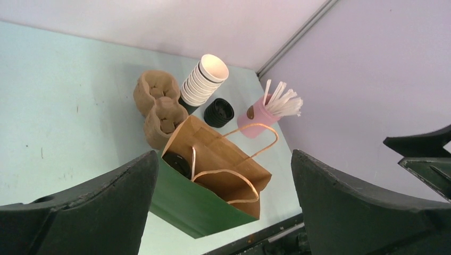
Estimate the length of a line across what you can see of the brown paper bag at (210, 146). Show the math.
Physical size ≈ 21.9 cm
Edge pixels: (176, 129), (271, 176)
Size in pixels = √((271 - 176)² + (176 - 129)²) = 106 px
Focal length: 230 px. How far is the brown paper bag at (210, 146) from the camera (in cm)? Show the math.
Distance from the camera = focal length × physical size / size in pixels = 230 × 21.9 / 106 = 47.5 cm
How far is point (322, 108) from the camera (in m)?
0.967
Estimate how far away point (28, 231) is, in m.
0.053
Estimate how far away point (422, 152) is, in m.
0.406
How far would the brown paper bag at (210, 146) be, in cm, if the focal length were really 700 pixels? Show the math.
Distance from the camera = focal length × physical size / size in pixels = 700 × 21.9 / 106 = 144.6 cm
